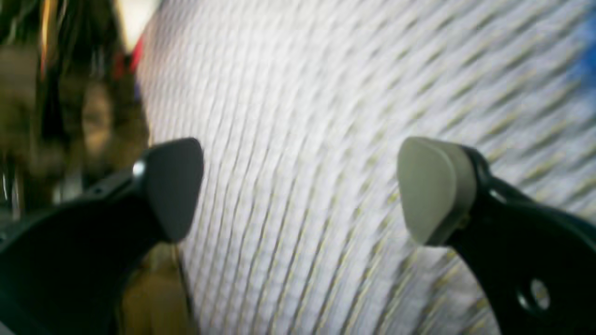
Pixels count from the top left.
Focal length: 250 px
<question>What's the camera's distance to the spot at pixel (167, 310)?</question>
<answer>43.5 cm.</answer>
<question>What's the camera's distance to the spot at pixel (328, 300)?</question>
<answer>26.4 cm.</answer>
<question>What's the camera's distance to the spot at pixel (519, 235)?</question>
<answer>5.5 cm.</answer>
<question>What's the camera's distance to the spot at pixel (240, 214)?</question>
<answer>34.8 cm.</answer>
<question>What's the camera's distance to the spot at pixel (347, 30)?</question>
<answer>25.7 cm.</answer>
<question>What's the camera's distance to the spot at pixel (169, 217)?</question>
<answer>7.6 cm.</answer>
